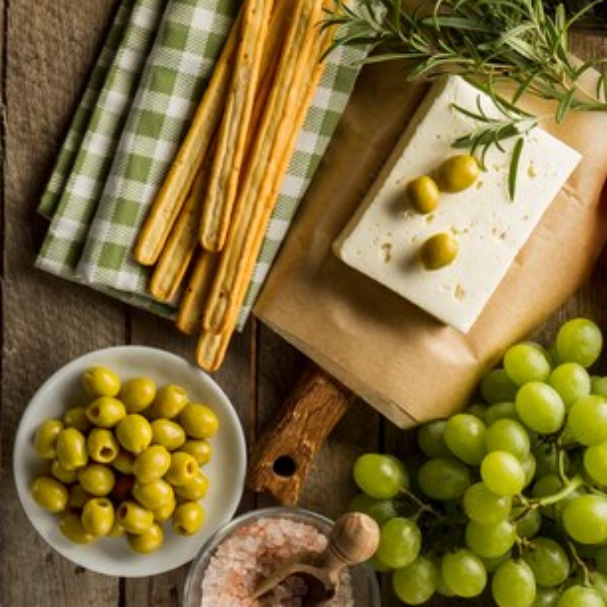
| the rosemary sprig depth (from camera) | 83.9 centimetres |
| distance camera to the white feta cheese block | 85.0 centimetres |
| the white feta cheese block near [455, 213] to the brown parchment paper near [397, 326] dist | 5.8 centimetres |
| the green and white checkered napkin z-depth | 86.7 centimetres |
| the bundle of breadsticks distance from viewpoint | 85.8 centimetres |
| estimated 3D distance, the bundle of breadsticks near [242, 133] to the breadstick near [268, 153] | 1.5 centimetres |
